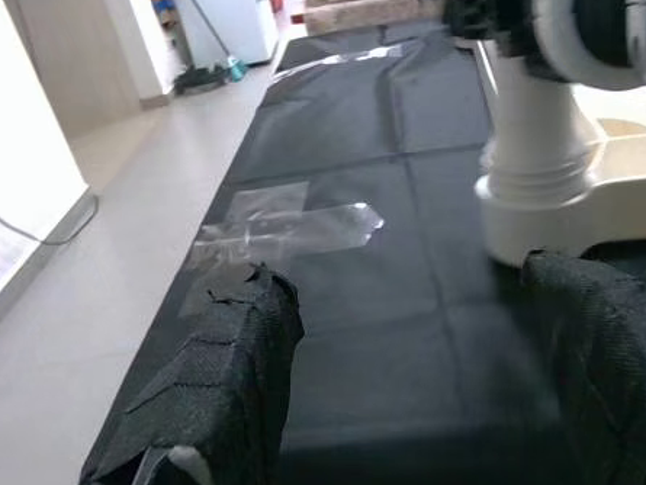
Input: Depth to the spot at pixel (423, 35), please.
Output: 80.0 centimeters
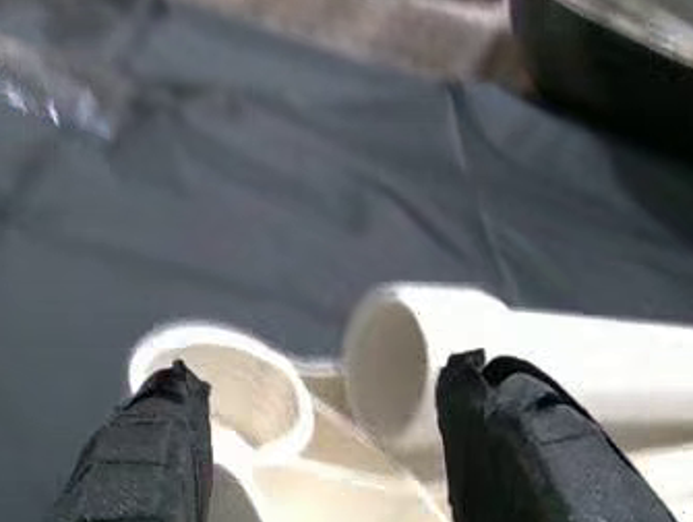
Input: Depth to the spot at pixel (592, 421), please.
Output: 8.5 centimeters
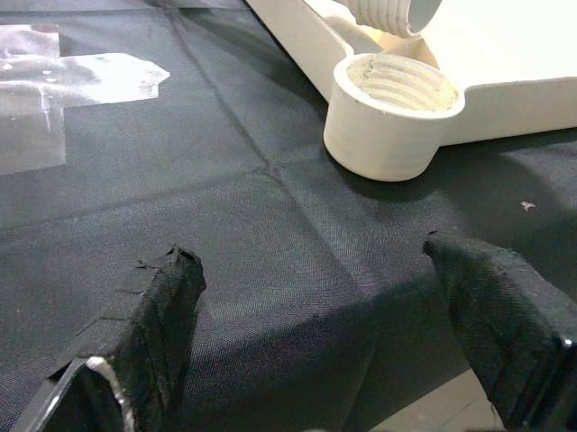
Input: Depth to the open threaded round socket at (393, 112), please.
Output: 14.0 centimeters
